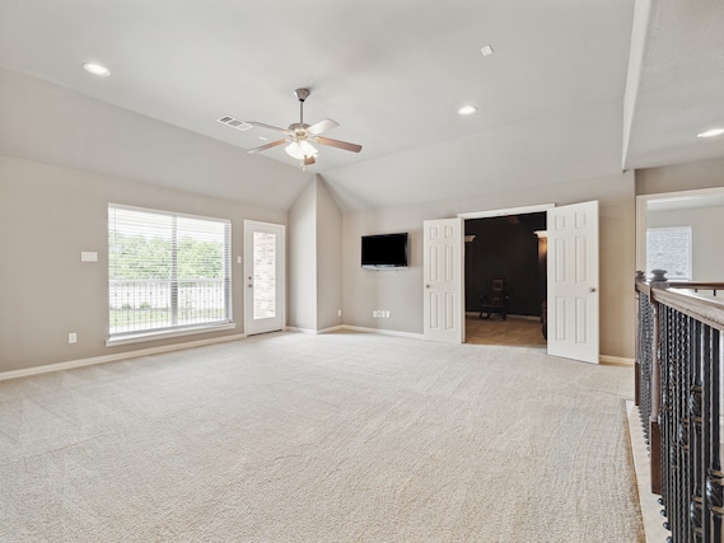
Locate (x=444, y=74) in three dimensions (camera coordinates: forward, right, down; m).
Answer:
(3.31, 0.77, -1.85)

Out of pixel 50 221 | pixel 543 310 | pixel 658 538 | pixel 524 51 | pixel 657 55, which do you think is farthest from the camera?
pixel 543 310

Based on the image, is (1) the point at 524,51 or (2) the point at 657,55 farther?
(1) the point at 524,51

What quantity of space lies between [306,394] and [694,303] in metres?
3.00

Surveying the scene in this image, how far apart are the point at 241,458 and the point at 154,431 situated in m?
0.85

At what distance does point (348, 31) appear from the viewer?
2.68 metres

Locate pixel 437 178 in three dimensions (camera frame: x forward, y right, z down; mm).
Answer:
(5792, 1223, -1528)

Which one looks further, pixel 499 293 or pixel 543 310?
pixel 499 293

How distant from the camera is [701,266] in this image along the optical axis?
25.6 feet

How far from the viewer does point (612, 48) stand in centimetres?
294

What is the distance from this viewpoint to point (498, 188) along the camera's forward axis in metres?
5.66

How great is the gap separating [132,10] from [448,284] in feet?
17.1

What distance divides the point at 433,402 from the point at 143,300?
14.1 ft

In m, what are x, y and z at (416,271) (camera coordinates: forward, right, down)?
(6.52, 1.00, 0.00)

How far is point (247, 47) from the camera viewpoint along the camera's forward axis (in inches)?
112

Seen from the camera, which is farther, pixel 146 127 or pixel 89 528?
pixel 146 127

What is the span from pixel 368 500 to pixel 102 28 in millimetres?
3788

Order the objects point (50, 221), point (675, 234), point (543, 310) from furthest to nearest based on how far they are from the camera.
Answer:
point (675, 234), point (543, 310), point (50, 221)

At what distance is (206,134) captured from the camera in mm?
4719

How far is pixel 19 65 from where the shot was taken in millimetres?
3094

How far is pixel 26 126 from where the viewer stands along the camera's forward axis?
11.8 feet

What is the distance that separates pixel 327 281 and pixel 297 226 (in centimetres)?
126

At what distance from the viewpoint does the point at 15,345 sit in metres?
3.78
